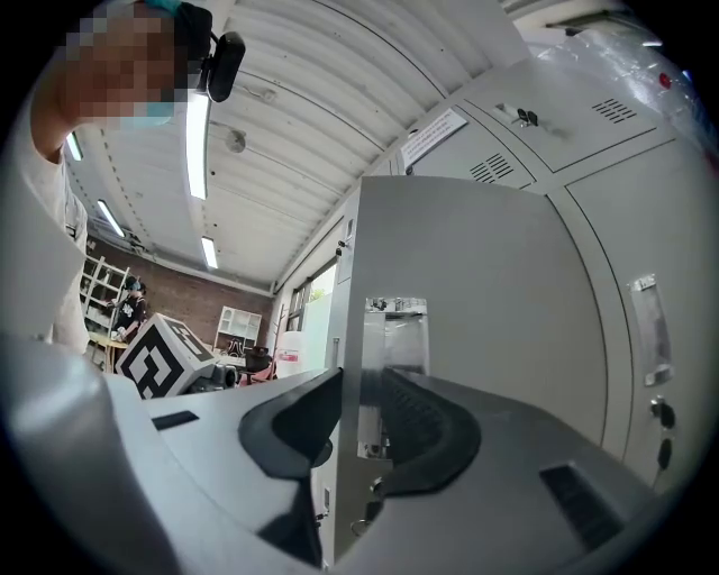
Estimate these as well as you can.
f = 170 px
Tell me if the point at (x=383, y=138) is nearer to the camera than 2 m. yes
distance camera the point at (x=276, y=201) approx. 1.98 m
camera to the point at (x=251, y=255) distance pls approx. 3.25 m
